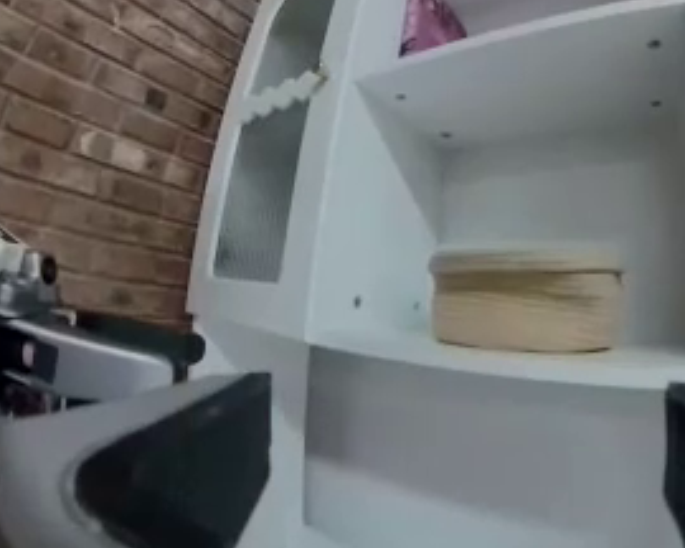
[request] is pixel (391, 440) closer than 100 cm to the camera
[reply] yes
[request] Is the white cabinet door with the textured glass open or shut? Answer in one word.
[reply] Open
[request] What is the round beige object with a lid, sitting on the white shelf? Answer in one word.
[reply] Basket
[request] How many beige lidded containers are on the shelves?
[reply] Just one
